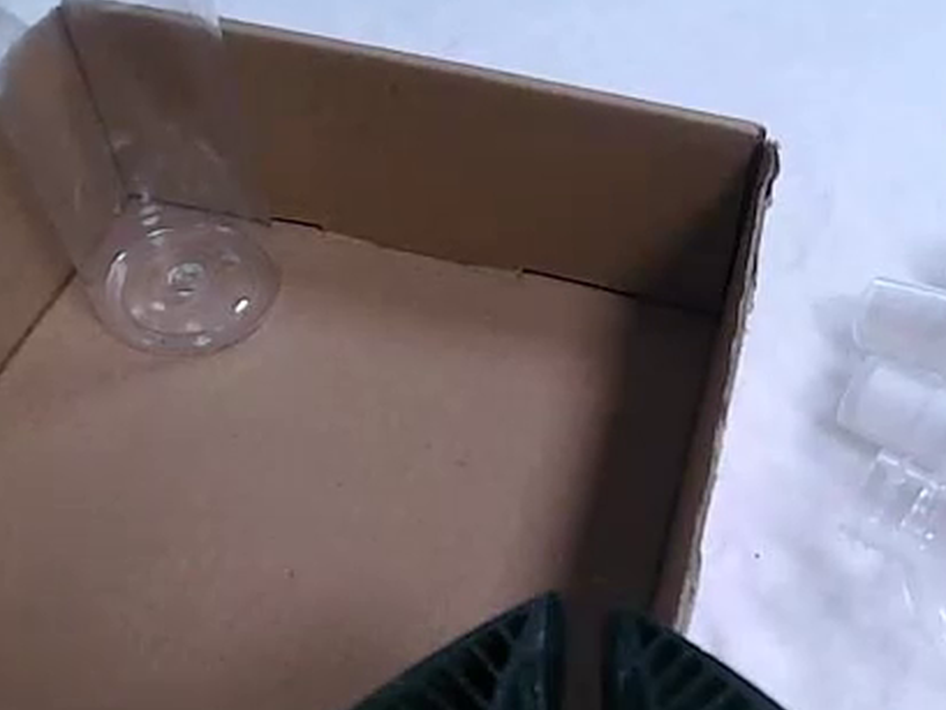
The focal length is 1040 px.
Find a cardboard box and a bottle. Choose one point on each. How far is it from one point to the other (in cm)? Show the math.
Cardboard box: pixel (149, 567), depth: about 20.3 cm
Bottle: pixel (86, 19), depth: about 16.9 cm
Difference in the image plane: about 9.2 cm
Depth difference = 20.3 - 16.9 = 3.4 cm
Total distance = sqrt(difference in the image plane^2 + depth difference^2) = sqrt(9.2^2 + 3.4^2) = 9.8 cm
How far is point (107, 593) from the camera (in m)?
0.199
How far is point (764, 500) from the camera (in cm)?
22.2
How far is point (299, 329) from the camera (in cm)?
23.7
